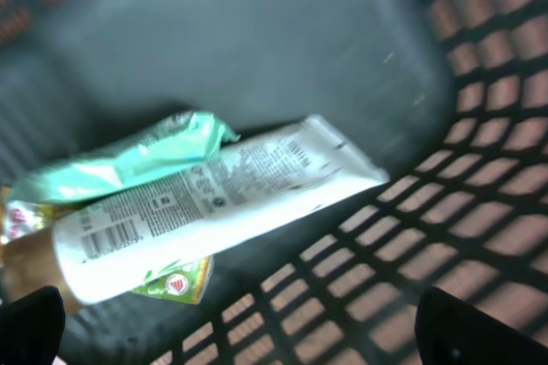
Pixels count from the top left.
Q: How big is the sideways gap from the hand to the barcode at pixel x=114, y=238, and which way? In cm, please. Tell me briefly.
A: Roughly 5.9 cm left for the barcode at pixel x=114, y=238.
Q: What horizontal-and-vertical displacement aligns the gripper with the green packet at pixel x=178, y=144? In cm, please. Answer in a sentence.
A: That's 2.9 cm left and 1.3 cm up.
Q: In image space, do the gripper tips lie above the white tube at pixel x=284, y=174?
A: No.
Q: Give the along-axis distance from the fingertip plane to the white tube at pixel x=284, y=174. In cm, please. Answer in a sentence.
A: The white tube is 11.3 cm ahead.
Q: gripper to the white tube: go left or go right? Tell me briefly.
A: The white tube? right.
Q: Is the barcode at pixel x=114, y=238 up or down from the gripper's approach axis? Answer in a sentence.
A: In the gripper's own frame, pointing straight at the barcode at pixel x=114, y=238 requires the gripper to move down.
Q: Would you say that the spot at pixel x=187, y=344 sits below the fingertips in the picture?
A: Yes.
